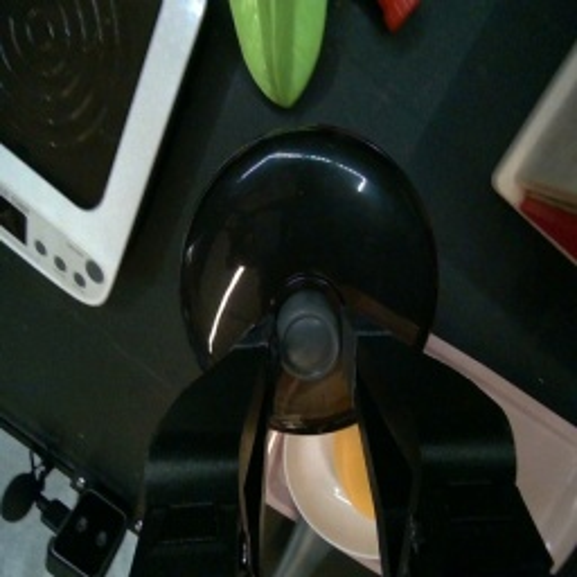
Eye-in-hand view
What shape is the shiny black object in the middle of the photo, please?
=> Round, like a disc.
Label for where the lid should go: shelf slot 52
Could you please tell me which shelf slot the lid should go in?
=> The lid should go in shelf slot 52.
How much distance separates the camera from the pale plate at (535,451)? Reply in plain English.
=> It's 24.6 centimetres away.
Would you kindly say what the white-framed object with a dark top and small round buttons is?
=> It appears to be a portable electric cooktop.
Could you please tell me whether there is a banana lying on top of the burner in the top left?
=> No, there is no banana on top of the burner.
